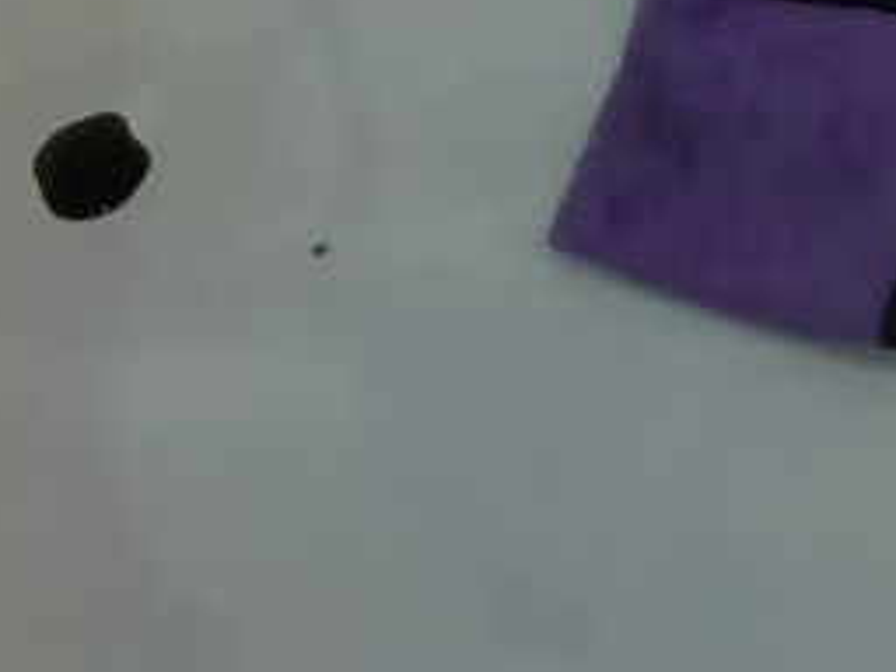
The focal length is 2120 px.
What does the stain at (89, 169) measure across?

Approx. 1.2 inches

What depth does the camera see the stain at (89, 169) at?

Approx. 24.0 inches

